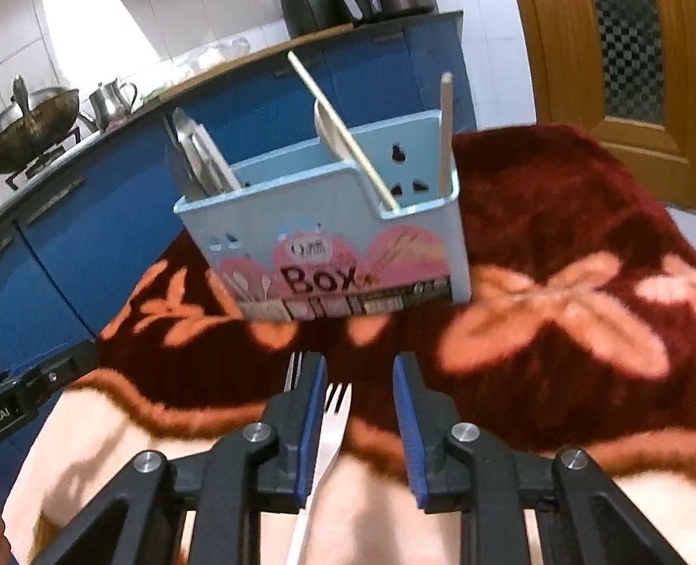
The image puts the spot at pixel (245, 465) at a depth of 7 cm.
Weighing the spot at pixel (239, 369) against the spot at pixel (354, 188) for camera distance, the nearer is the spot at pixel (354, 188).
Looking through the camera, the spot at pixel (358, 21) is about 99 cm away.
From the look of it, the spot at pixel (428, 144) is 23 cm from the camera.
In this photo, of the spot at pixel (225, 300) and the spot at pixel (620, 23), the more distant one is the spot at pixel (620, 23).
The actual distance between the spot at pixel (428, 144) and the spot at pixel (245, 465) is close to 22 cm.
